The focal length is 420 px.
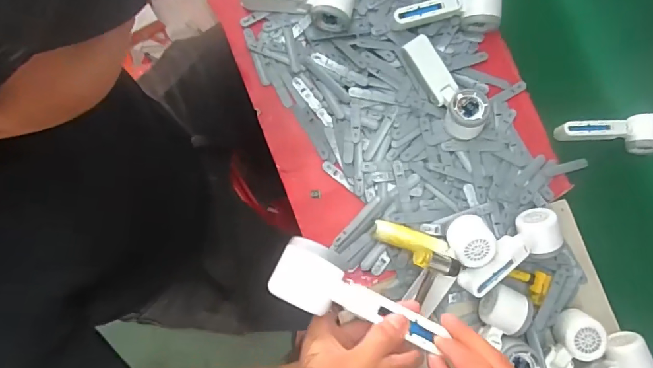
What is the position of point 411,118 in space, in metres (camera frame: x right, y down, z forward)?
(0.130, -0.099, 0.628)

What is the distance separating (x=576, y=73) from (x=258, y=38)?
21.06 inches

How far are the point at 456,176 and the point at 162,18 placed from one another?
2.936ft

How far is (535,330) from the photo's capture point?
1.936 ft

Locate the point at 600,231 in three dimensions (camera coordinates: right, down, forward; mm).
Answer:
(490, 85, 721)

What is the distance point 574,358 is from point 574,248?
15.1cm

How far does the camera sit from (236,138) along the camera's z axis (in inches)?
31.64

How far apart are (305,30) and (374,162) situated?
23.0cm

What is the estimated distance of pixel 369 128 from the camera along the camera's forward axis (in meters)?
0.633

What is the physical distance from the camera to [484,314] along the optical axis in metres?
0.576

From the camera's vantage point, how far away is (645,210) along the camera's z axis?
2.173ft

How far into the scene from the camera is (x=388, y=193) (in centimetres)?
62.3

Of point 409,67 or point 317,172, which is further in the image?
point 317,172

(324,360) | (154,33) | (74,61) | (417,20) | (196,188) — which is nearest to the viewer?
(74,61)

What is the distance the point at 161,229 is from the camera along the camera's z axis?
57.1 cm

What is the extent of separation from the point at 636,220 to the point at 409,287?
1.387 ft

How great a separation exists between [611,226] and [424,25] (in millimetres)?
481

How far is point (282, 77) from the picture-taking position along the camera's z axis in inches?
25.20

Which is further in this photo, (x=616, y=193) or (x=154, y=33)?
(x=154, y=33)

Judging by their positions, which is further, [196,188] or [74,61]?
[196,188]

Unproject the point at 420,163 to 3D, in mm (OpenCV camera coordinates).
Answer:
(142, -31, 625)

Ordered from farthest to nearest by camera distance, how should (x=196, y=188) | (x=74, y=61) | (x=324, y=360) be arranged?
(x=196, y=188), (x=324, y=360), (x=74, y=61)

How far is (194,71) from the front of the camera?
2.488 ft
